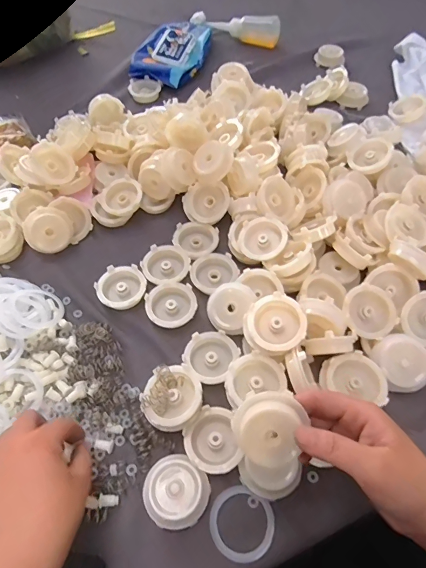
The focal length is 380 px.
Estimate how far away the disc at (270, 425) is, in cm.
26.8
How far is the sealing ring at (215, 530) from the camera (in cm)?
31.2
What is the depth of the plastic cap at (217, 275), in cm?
44.4
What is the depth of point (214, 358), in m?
0.374
